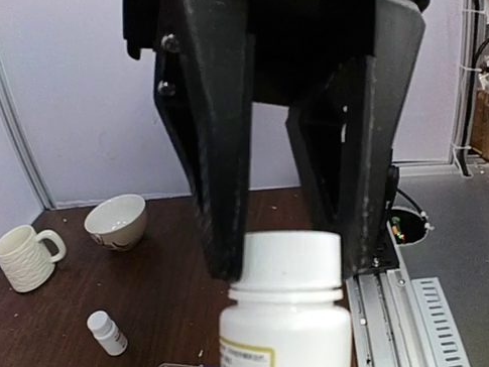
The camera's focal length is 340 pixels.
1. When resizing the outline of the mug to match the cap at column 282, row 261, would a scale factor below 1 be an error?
no
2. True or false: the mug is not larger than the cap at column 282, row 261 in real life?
false
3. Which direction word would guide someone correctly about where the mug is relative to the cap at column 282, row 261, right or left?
left
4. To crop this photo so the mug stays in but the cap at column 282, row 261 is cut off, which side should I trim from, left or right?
right
